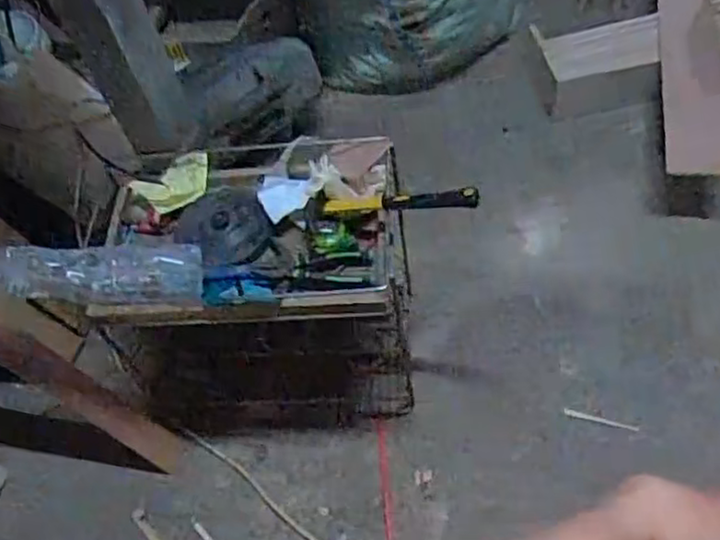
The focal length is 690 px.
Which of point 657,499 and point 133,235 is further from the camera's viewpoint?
point 133,235

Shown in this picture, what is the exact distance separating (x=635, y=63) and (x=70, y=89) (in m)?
1.255

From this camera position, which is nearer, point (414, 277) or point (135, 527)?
point (135, 527)

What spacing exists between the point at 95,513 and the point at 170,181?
0.598 meters

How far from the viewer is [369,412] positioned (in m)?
1.252

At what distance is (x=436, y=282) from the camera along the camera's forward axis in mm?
1352

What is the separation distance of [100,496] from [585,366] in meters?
0.899

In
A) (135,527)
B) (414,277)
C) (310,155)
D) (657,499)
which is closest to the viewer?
(657,499)

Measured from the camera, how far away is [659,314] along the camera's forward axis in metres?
1.356

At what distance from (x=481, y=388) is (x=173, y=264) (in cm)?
62.2

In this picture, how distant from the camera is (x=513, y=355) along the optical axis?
130.5cm

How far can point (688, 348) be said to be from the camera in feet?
4.266

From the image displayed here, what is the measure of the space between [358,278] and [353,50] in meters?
0.754

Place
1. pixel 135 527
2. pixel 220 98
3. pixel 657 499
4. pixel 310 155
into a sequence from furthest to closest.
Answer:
pixel 220 98 > pixel 135 527 > pixel 310 155 > pixel 657 499

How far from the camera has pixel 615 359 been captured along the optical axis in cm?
128.7

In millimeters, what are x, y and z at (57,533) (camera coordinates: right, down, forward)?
(-529, 459, 1193)

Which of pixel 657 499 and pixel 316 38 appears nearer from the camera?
pixel 657 499

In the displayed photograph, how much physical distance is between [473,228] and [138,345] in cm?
68.3

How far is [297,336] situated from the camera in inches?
50.17

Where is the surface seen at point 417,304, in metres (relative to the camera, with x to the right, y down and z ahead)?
(0.110, 0.066, 1.332)

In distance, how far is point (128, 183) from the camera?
107.6 cm

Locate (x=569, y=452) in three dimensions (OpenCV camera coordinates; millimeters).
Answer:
(359, 314, 1197)

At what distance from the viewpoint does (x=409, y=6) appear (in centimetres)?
146.2
